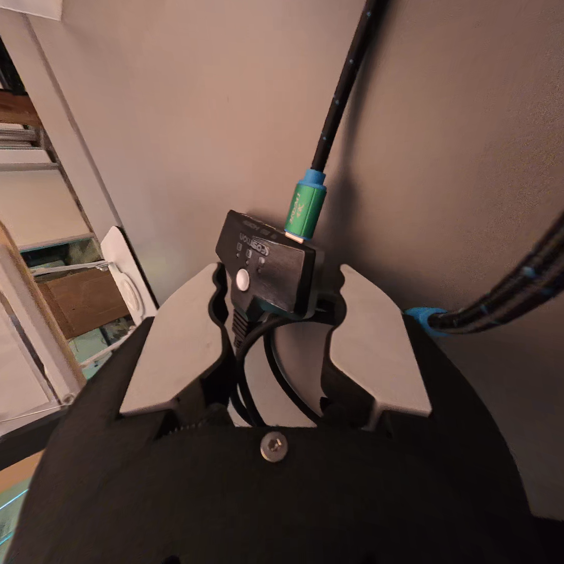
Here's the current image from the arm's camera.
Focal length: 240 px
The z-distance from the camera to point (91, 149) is 33 cm.
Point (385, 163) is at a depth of 11 cm.
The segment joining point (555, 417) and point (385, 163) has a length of 13 cm.
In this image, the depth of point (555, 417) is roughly 10 cm.
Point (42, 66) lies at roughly 34 cm from the camera.
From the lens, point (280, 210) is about 16 cm away.
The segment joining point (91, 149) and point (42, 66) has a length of 14 cm.
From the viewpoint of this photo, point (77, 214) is 325 cm away.
